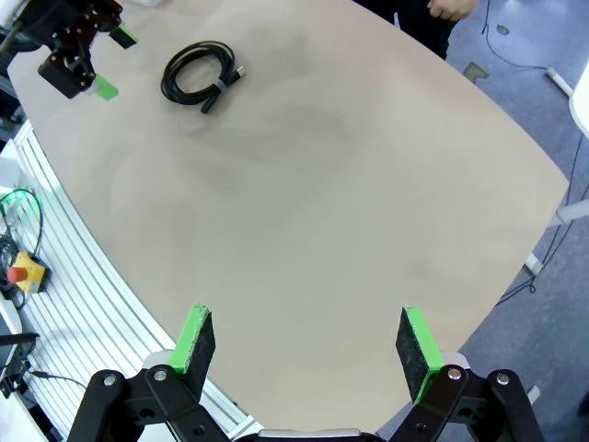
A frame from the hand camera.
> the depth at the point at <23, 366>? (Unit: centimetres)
It's roughly 57.7 cm from the lens.
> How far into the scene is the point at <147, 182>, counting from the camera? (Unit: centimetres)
Roughly 48.3 cm.
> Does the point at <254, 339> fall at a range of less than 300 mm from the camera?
No.
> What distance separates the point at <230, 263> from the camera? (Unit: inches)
Roughly 17.8 in.
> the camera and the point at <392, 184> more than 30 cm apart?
Yes.
